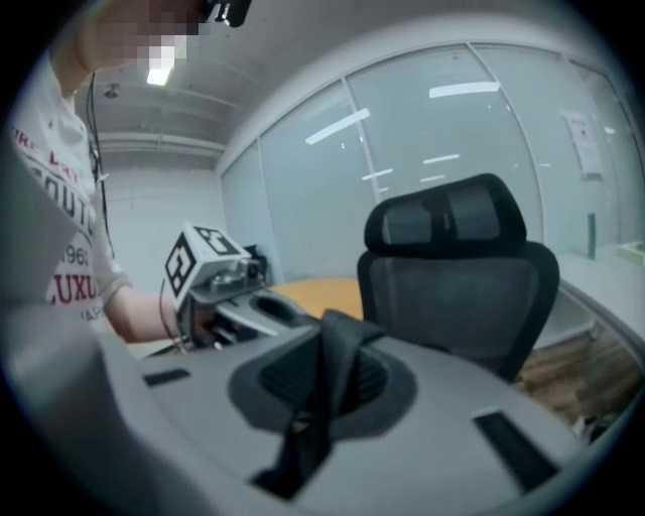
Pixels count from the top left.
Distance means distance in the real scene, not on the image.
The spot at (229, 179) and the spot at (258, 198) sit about 0.804 m from each other.
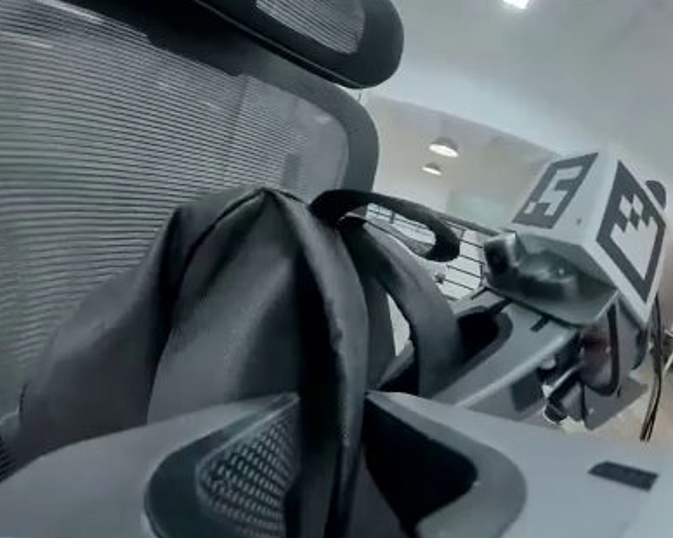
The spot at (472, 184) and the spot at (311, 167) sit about 4.340 m from each other.
